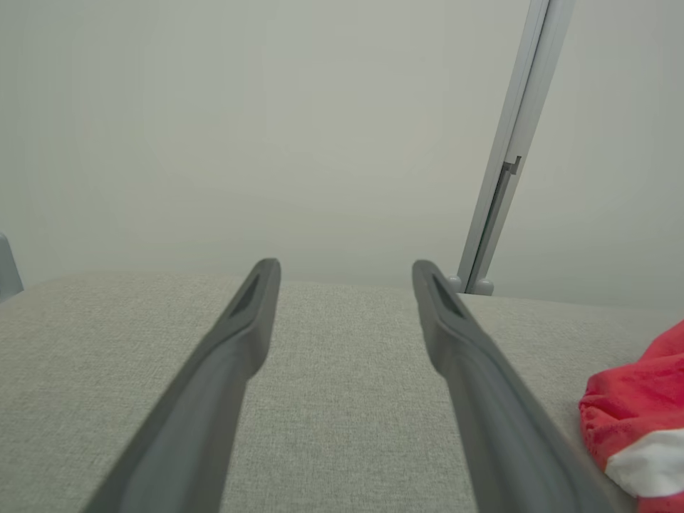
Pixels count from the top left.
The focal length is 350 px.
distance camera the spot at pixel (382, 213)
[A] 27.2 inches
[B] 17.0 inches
A
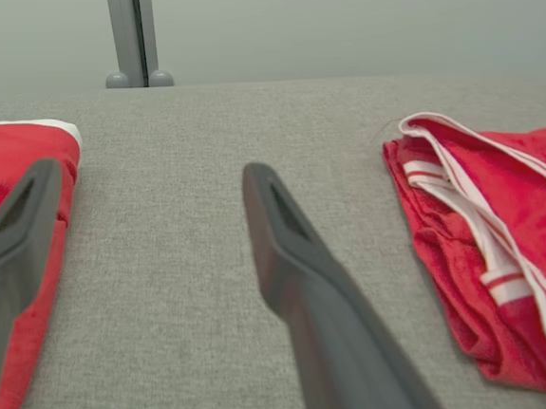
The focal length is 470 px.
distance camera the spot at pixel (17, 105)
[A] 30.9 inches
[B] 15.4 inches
B
